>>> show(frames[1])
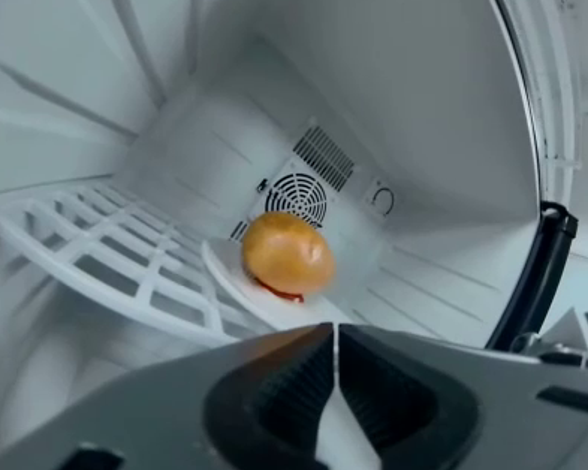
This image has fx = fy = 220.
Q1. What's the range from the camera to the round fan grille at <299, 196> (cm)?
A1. 27.4 centimetres

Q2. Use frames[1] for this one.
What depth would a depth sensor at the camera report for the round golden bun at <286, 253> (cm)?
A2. 16.0 centimetres

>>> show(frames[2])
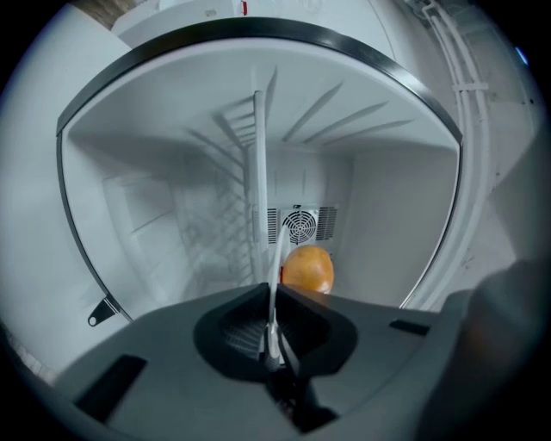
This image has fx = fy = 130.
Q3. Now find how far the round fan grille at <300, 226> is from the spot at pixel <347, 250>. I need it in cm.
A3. 14.6 centimetres

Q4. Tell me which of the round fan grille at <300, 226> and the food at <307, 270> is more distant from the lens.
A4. the round fan grille

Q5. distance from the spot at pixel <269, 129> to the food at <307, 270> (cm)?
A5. 17.7 centimetres

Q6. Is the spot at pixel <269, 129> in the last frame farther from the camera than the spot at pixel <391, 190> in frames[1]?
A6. no

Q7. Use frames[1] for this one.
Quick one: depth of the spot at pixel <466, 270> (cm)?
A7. 23.2 centimetres

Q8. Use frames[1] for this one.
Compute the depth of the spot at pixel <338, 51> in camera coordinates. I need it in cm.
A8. 17.3 centimetres

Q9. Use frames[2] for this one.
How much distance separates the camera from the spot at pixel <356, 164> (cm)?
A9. 25.1 centimetres

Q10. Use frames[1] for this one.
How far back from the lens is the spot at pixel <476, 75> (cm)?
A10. 10.7 centimetres

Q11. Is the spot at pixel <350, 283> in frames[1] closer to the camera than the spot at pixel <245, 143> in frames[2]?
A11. no

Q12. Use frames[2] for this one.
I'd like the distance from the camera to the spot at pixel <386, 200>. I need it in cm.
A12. 19.2 centimetres

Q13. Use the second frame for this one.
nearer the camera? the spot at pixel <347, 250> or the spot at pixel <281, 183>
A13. the spot at pixel <281, 183>

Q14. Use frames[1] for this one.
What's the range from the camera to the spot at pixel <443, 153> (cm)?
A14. 20.6 centimetres

